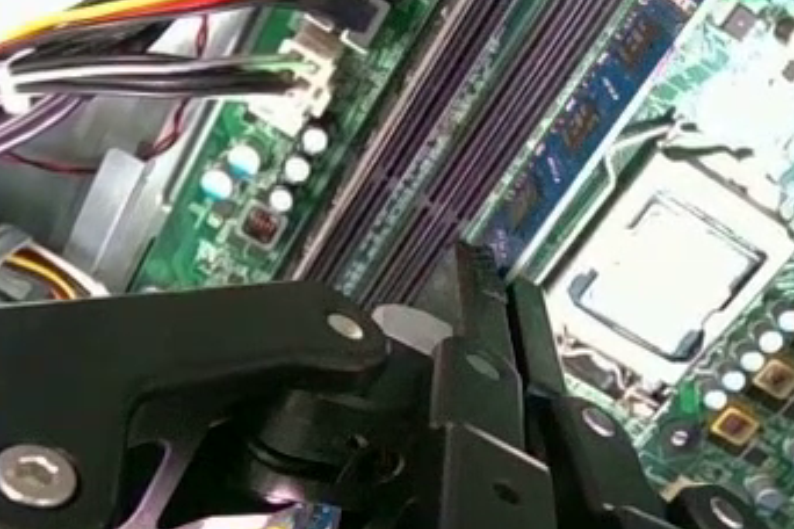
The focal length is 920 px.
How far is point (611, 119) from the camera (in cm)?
22.3
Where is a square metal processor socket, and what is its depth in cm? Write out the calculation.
Pixel: (686, 247)
Endpoints: (605, 355), (743, 168)
Apparent span = √((743 - 605)² + (355 - 168)²) = 232 px
True span ≈ 5.9 cm
Distance from the camera = focal length · true span / apparent span = 920 · 5.9 / 232 = 23.4 cm
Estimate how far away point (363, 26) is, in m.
0.188
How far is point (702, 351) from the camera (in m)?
0.248
